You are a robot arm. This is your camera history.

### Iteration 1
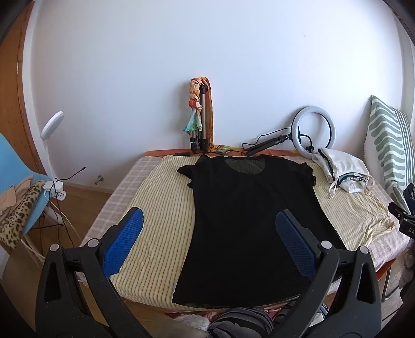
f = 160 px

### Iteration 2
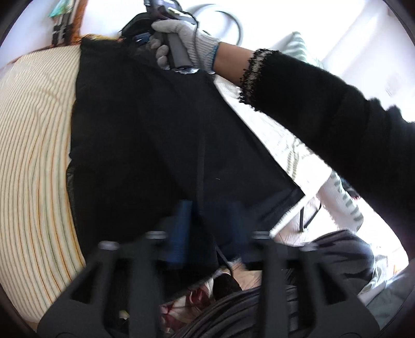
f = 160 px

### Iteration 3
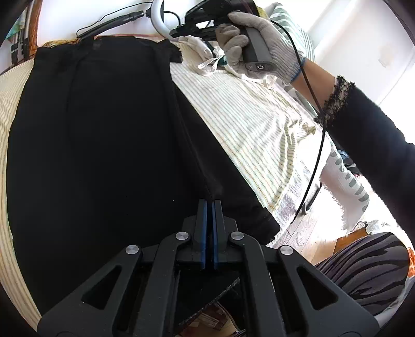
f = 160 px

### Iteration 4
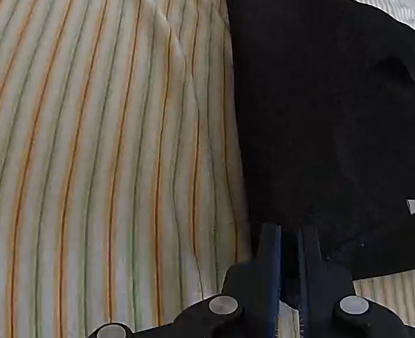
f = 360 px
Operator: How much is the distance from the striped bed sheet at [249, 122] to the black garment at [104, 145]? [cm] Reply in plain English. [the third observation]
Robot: I get 22.6 centimetres.
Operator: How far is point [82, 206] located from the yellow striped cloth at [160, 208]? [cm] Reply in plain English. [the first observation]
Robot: roughly 93.3 centimetres
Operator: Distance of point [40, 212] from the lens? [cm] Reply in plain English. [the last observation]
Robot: About 12.1 centimetres.
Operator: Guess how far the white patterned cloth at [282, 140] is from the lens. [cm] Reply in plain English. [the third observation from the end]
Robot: I'd estimate 37.4 centimetres.
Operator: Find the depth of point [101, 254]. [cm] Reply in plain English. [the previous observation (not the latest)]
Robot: Its depth is about 9.1 centimetres.
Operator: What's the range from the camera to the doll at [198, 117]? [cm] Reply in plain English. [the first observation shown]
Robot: Somewhere near 59.7 centimetres.
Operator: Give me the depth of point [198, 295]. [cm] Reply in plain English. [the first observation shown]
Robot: That's 23.2 centimetres.
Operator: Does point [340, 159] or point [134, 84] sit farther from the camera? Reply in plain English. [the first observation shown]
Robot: Point [134, 84] is further away.
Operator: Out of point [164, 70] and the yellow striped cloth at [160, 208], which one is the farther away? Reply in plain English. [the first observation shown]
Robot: Point [164, 70] is further.
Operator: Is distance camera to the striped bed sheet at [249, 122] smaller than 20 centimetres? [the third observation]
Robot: no
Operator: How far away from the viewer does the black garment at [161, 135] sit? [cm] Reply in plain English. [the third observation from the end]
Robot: Estimated at 19.4 centimetres.
